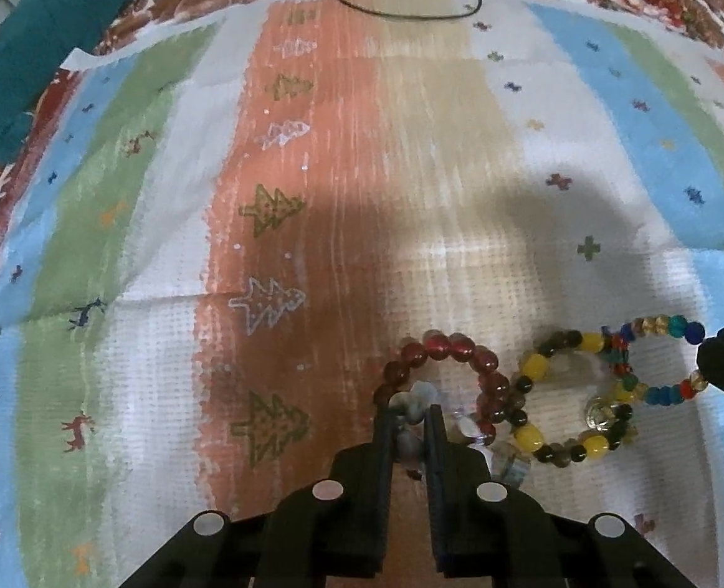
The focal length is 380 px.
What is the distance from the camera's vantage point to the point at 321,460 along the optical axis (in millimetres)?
171

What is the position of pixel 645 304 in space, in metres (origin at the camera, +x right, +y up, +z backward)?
(0.173, -0.003, -0.189)

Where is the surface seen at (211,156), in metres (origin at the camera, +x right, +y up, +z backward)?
(-0.115, 0.104, -0.261)

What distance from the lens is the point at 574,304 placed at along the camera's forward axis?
7.67 inches

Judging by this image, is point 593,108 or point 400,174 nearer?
point 400,174

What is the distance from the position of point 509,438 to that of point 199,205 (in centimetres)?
23.7

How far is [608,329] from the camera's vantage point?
18.7 centimetres

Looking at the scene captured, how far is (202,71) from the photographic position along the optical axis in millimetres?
319

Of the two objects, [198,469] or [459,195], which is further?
[459,195]

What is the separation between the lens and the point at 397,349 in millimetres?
193

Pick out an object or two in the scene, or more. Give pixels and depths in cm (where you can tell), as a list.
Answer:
- teal cloth (34, 40)
- striped cloth (339, 164): 24.7 cm
- dark red bead bracelet (452, 364)

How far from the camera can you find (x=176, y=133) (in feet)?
0.920

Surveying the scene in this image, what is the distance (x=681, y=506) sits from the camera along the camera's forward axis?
0.137 m

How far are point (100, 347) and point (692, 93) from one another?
0.651 m

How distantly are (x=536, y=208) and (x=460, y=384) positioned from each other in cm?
12.3

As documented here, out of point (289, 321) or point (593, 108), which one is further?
point (593, 108)

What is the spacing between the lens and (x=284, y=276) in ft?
0.702

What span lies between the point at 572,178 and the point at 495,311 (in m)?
0.122
